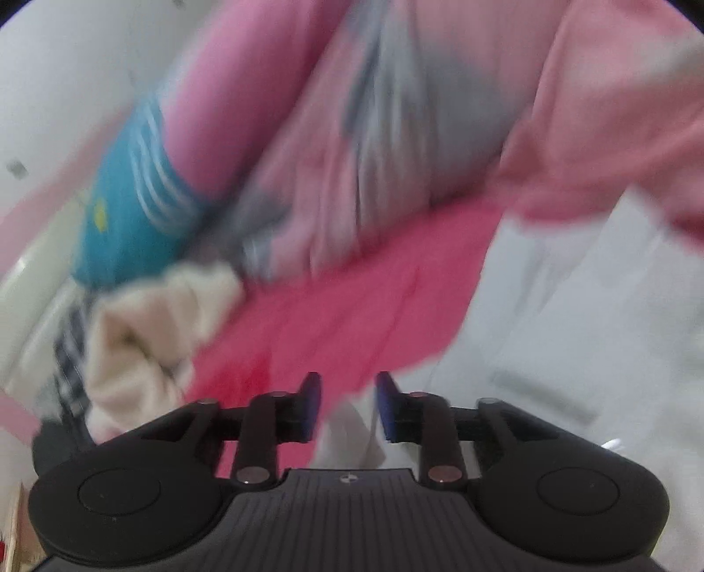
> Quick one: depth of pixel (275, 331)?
276 mm.
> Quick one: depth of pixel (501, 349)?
134 mm.
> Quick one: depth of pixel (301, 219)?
284 mm.
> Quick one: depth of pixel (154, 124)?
290 mm.
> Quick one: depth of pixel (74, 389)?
418 mm.
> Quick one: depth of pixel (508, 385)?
124 mm.
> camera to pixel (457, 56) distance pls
173 mm.
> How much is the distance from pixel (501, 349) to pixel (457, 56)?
195 mm.
